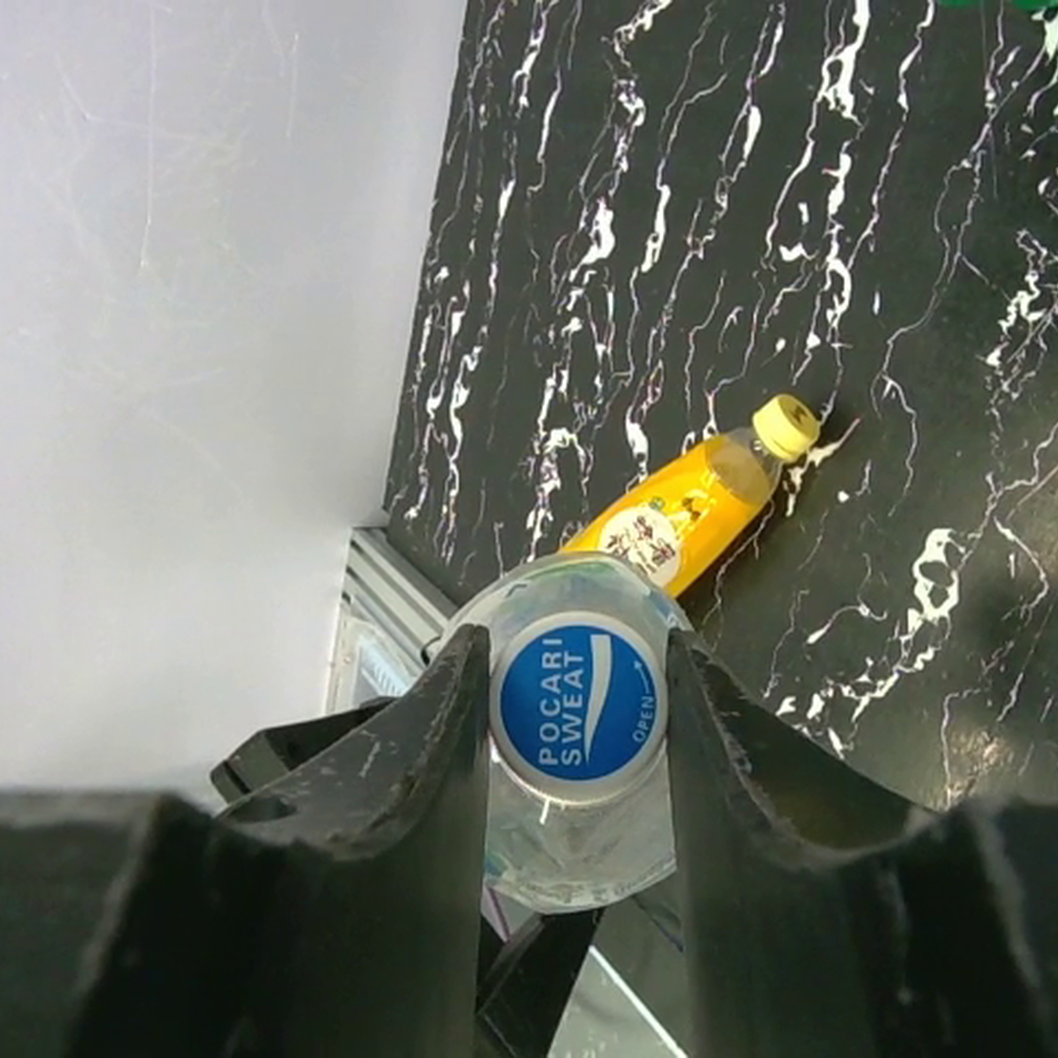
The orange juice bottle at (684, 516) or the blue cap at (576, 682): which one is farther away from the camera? The orange juice bottle
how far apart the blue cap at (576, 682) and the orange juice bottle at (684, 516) 32.8 centimetres
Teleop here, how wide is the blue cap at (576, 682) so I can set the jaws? 2.1 centimetres
